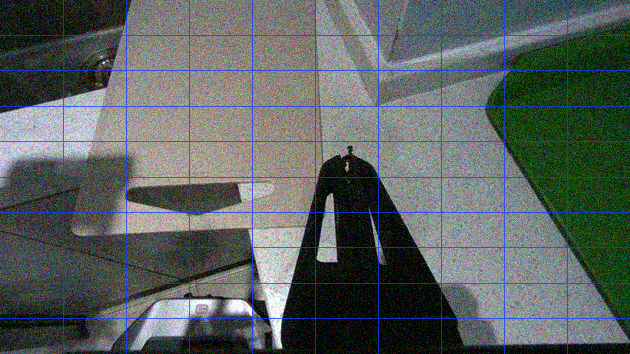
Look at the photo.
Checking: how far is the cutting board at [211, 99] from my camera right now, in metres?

~0.365 m

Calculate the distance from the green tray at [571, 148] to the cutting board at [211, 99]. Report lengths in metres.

~0.389 m

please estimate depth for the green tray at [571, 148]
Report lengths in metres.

~0.319 m

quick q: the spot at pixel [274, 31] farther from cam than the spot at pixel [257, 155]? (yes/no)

yes

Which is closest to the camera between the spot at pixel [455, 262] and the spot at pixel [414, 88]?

the spot at pixel [455, 262]

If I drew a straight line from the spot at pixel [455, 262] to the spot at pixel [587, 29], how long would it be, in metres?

~0.301 m

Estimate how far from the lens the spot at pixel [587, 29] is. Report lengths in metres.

~0.340 m

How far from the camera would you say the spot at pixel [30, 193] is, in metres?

~0.339 m

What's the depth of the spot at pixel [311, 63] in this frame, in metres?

~0.385 m

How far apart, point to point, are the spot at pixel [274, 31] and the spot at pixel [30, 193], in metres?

~0.337 m

